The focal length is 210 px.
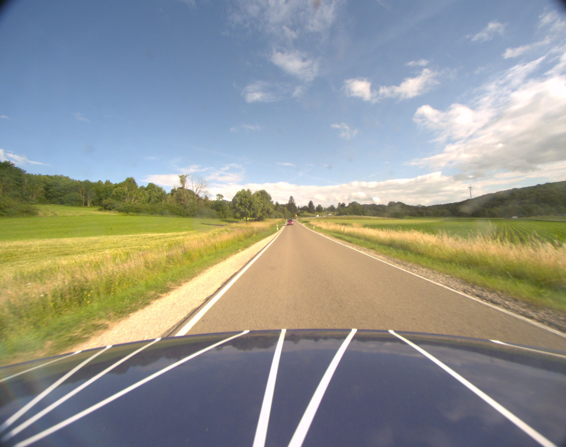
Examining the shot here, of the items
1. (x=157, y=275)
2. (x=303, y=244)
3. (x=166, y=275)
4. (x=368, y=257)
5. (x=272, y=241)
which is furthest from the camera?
(x=272, y=241)

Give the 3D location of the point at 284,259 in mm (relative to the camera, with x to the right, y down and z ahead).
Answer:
(86, 1630, 9428)

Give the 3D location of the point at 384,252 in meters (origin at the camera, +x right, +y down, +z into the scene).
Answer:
(4.95, 1.43, 10.19)

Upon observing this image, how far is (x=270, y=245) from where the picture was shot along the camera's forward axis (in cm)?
1588

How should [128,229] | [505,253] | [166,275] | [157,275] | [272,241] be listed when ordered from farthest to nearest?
[128,229] → [272,241] → [166,275] → [157,275] → [505,253]

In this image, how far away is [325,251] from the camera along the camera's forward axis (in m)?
11.6

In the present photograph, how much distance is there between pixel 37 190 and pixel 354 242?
284 ft

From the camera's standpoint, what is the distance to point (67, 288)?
19.1 feet

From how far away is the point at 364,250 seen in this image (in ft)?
38.7

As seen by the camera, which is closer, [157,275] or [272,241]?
[157,275]

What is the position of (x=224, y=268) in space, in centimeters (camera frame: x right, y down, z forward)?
(-238, 182, 850)

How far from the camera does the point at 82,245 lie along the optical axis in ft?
62.6

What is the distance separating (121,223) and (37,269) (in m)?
45.7

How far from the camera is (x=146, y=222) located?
50631 millimetres

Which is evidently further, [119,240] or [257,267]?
[119,240]

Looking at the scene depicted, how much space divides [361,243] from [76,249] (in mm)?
22301

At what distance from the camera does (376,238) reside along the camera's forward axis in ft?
48.9

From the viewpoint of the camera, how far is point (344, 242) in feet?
53.1

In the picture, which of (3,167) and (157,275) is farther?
(3,167)

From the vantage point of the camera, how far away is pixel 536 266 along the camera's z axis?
17.5 feet

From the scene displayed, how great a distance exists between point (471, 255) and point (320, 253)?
5.81m

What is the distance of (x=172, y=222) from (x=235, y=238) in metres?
45.3

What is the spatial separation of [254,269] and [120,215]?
79.5 meters
